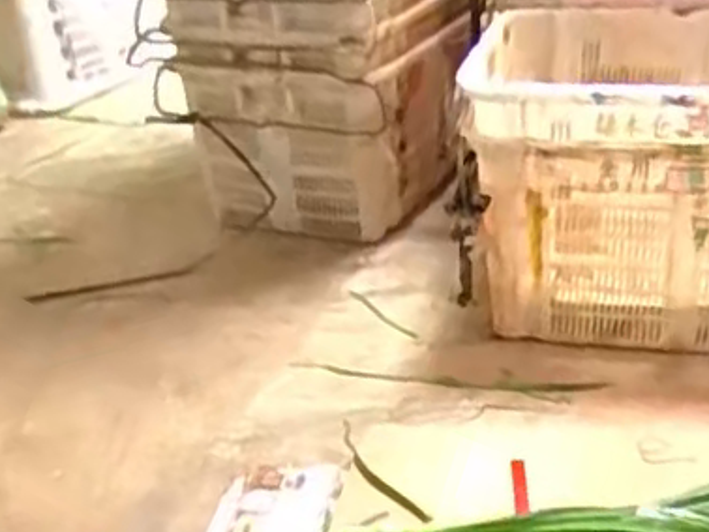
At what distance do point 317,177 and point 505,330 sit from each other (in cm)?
56.5

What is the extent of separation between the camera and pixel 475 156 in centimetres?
158.0

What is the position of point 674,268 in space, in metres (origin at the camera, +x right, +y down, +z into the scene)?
(0.495, 0.004, 1.600)

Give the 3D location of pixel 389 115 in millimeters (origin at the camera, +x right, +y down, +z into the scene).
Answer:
(69, -293, 2069)

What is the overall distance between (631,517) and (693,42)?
1.386 m

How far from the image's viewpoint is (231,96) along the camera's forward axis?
6.949ft

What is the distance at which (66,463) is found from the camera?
59.59 inches

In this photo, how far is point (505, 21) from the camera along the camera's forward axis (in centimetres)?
186.6

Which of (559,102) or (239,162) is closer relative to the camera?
(559,102)

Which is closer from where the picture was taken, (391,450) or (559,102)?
(391,450)

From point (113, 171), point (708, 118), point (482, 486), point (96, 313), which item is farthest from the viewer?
point (113, 171)

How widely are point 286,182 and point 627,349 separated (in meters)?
0.779

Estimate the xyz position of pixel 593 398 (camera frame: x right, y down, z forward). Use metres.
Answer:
(0.374, 0.206, 1.609)

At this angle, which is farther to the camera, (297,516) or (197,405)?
(197,405)

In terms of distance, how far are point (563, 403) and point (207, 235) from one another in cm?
90.1

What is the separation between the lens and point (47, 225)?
7.841 feet

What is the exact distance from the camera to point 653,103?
1464mm

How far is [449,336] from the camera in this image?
176.9 centimetres

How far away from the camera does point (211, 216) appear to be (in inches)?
89.30

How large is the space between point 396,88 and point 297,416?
2.611ft

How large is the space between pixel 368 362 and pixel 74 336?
1.755ft

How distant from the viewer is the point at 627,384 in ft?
5.405

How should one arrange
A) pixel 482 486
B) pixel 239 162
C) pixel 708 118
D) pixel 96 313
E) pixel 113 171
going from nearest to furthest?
pixel 482 486
pixel 708 118
pixel 96 313
pixel 239 162
pixel 113 171
